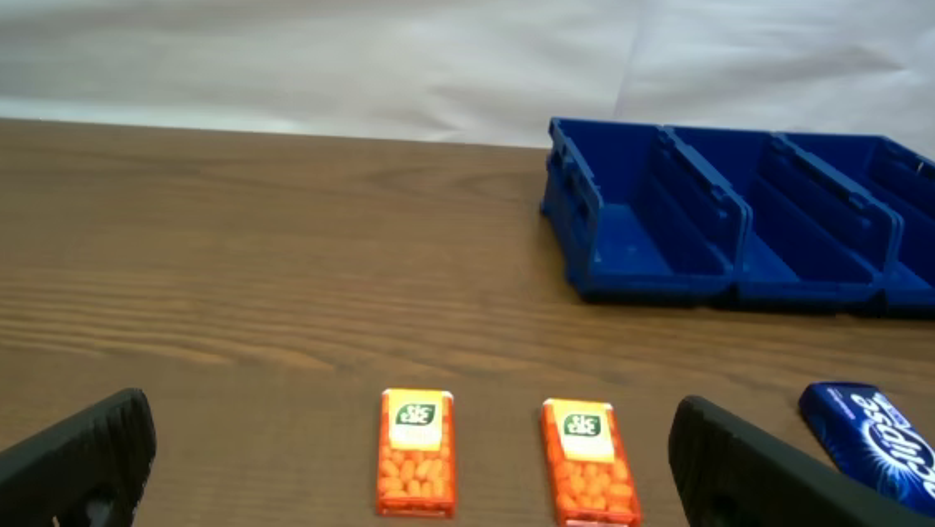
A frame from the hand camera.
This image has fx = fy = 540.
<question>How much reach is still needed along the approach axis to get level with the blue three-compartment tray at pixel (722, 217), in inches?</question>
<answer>Looks like 10.6 inches.</answer>
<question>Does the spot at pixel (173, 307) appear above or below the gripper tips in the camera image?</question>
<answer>The spot at pixel (173, 307) appears above the gripper tips in the camera image.</answer>
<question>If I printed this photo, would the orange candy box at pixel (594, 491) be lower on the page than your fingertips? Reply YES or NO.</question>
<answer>YES.</answer>
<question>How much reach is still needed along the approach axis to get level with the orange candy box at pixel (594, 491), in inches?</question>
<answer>Looks like 4.2 inches.</answer>
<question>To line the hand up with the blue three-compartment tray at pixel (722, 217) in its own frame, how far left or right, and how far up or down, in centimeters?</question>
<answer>The gripper should go 20.0 centimeters right and 7.9 centimeters down.</answer>
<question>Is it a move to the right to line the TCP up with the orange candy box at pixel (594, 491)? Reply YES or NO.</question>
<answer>YES</answer>
